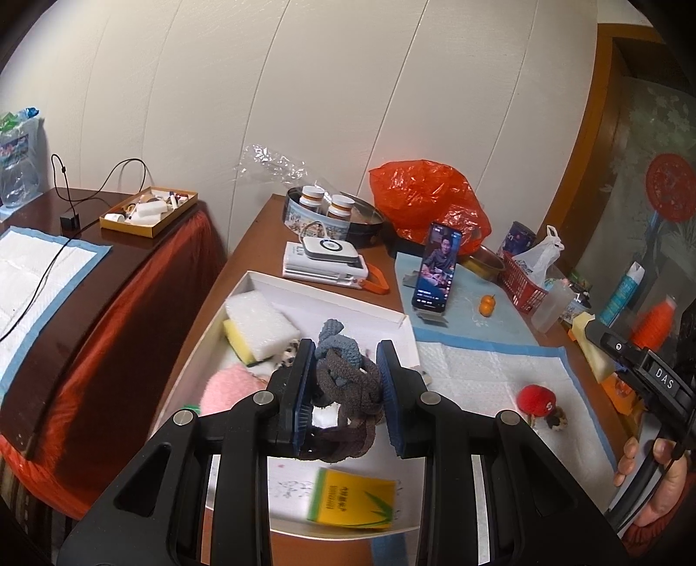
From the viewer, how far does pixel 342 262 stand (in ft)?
1.55

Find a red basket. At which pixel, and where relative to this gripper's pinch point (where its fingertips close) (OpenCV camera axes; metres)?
(524, 288), offset (0.504, -0.024, 0.499)

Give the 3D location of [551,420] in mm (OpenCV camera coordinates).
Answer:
(358, 236, 316)

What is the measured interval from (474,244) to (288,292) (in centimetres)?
50.9

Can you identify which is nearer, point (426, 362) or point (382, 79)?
point (426, 362)

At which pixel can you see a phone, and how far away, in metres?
(437,272), 0.477 metres

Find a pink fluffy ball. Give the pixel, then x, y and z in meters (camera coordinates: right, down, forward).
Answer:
(226, 390), at (-0.106, 0.095, 0.210)

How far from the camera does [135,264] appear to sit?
446 mm

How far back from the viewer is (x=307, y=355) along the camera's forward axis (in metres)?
0.10

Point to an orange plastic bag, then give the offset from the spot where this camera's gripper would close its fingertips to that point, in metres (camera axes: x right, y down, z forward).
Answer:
[429, 203], offset (0.201, -0.228, 0.466)

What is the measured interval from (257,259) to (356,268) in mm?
181

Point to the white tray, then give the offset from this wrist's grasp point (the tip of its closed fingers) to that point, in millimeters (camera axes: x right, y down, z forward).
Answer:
(331, 301), offset (-20, -10, 265)

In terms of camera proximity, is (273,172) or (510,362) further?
(273,172)

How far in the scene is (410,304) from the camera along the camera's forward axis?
0.51 m

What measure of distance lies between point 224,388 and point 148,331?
404 mm

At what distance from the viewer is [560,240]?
0.61 meters

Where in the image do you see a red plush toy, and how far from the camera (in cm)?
(537, 399), 30.2 cm

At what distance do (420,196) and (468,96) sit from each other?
1.479 ft

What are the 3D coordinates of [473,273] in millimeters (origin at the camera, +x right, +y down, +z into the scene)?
(350, -30, 673)

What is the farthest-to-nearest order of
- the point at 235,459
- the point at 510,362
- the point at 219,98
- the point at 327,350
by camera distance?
1. the point at 219,98
2. the point at 510,362
3. the point at 327,350
4. the point at 235,459

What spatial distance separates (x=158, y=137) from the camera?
0.63m

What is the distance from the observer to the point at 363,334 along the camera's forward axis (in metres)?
0.40

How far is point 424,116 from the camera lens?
0.68m
